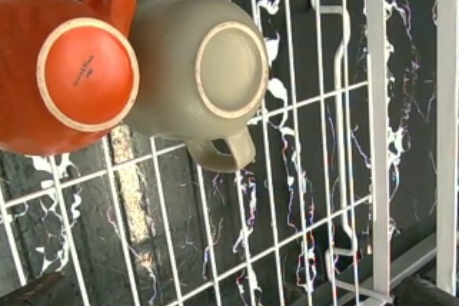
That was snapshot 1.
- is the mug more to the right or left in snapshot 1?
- left
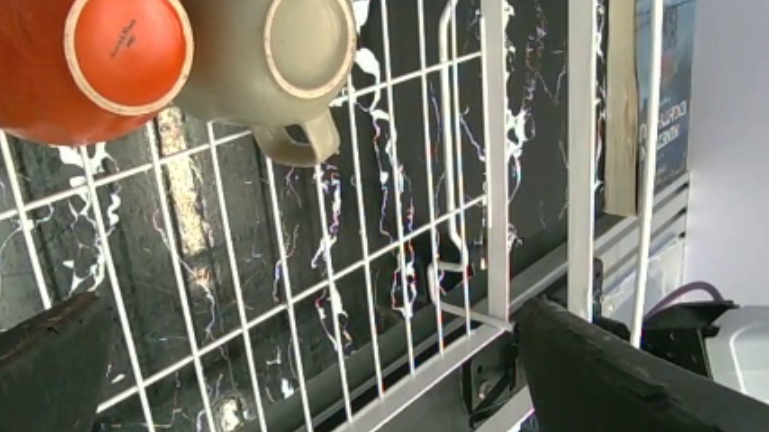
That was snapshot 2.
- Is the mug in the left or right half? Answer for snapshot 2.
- left
